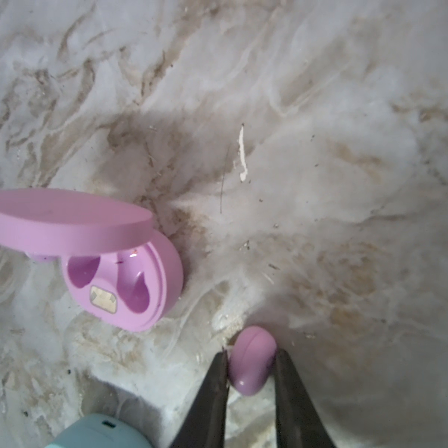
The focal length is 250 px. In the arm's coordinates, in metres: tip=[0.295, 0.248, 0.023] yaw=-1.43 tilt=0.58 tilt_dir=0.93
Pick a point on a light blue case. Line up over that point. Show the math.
Light blue case: pixel (96, 431)
Spot straight below the gripper: (247, 365)
Gap right in the image ≈ -0.079 m
Gap up in the image ≈ -0.048 m
Image right, in the arm's axes = (cos(yaw), sin(yaw)) = (cos(-1.43), sin(-1.43)) = (0.140, -0.990)
Image up, in the arm's axes = (-sin(yaw), cos(yaw)) = (0.990, 0.140)
Move = gap right · image right + gap up · image up = -0.079 · (0.140, -0.990) + (-0.048) · (0.990, 0.140) = (-0.059, 0.071) m
Target = tip + move = (0.295, 0.248) + (-0.059, 0.071) = (0.236, 0.319) m
Length of the move = √((-0.059)² + 0.071²) = 0.092 m
Already lined up (within 0.02 m)? 0.092 ≥ 0.02, so no
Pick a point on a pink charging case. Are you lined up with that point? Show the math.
Pink charging case: pixel (121, 260)
Spot straight below the gripper: (247, 365)
Gap right in the image ≈ -0.052 m
Gap up in the image ≈ 0.035 m
Image right, in the arm's axes = (cos(yaw), sin(yaw)) = (cos(-1.43), sin(-1.43)) = (0.140, -0.990)
Image up, in the arm's axes = (-sin(yaw), cos(yaw)) = (0.990, 0.140)
Move = gap right · image right + gap up · image up = -0.052 · (0.140, -0.990) + 0.035 · (0.990, 0.140) = (0.027, 0.056) m
Target = tip + move = (0.295, 0.248) + (0.027, 0.056) = (0.322, 0.304) m
Length of the move = √(0.027² + 0.056²) = 0.062 m
Lined up (within 0.02 m)? 0.062 ≥ 0.02, so no
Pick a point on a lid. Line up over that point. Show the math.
Lid: pixel (49, 221)
Spot straight below the gripper: (247, 365)
Gap right in the image ≈ -0.035 m
Gap up in the image ≈ 0.052 m
Image right, in the arm's axes = (cos(yaw), sin(yaw)) = (cos(-1.43), sin(-1.43)) = (0.140, -0.990)
Image up, in the arm's axes = (-sin(yaw), cos(yaw)) = (0.990, 0.140)
Move = gap right · image right + gap up · image up = -0.035 · (0.140, -0.990) + 0.052 · (0.990, 0.140) = (0.047, 0.042) m
Target = tip + move = (0.295, 0.248) + (0.047, 0.042) = (0.342, 0.290) m
Length of the move = √(0.047² + 0.042²) = 0.063 m
Already lined up (within 0.02 m)? 0.063 ≥ 0.02, so no
